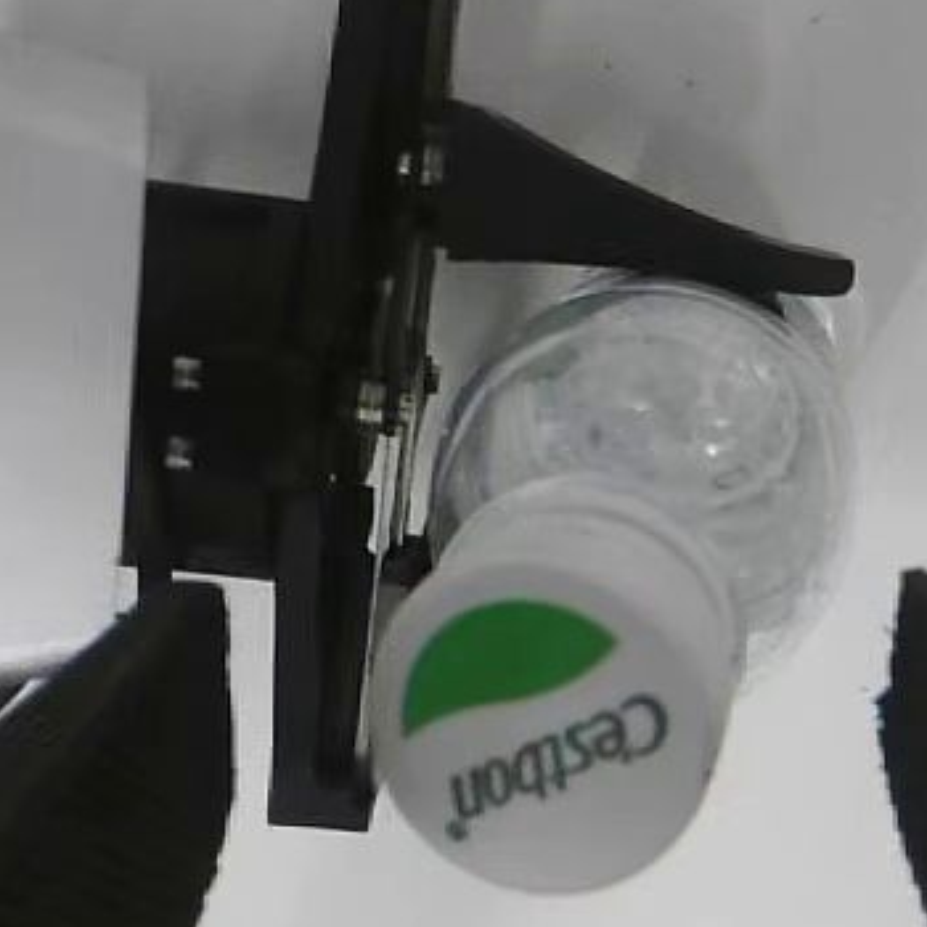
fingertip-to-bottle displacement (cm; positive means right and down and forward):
[0, -2, 0]
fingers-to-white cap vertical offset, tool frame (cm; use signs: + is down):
-1
